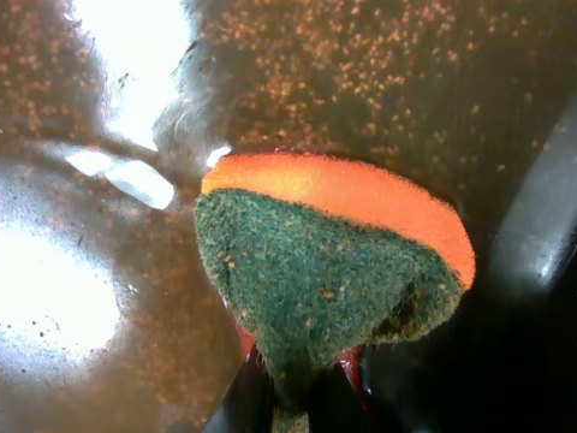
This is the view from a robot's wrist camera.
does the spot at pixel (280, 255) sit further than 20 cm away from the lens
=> No.
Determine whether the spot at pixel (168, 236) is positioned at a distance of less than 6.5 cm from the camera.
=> No.
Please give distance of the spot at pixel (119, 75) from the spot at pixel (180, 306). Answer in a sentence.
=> From the spot at pixel (119, 75) to the spot at pixel (180, 306) it is 5.3 cm.
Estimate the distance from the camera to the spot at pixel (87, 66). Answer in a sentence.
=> The depth of the spot at pixel (87, 66) is 8.1 cm.
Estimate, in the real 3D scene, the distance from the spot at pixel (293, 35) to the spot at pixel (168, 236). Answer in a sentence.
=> The distance separating the spot at pixel (293, 35) and the spot at pixel (168, 236) is roughly 5.2 cm.
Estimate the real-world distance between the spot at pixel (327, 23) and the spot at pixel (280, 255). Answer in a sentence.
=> The 3D distance between the spot at pixel (327, 23) and the spot at pixel (280, 255) comes to 5.0 cm.
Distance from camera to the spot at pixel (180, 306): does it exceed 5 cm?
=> Yes.
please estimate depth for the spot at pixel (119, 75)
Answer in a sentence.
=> Relative to the camera, the spot at pixel (119, 75) sits at a depth of 8.2 cm.
